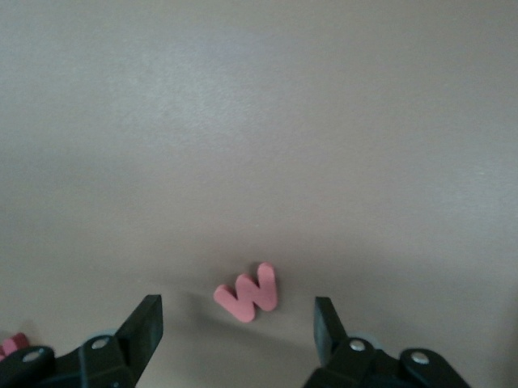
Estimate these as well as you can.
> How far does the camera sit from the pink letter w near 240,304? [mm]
175
